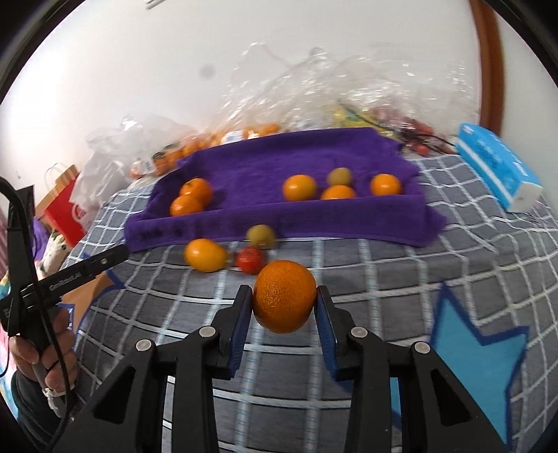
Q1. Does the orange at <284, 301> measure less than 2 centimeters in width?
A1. No.

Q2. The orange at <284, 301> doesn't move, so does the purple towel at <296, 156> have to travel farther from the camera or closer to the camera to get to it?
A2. Closer.

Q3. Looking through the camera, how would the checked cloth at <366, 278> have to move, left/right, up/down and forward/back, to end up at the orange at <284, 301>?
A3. 6.2 centimeters left; 0.1 centimeters down; 4.9 centimeters back.

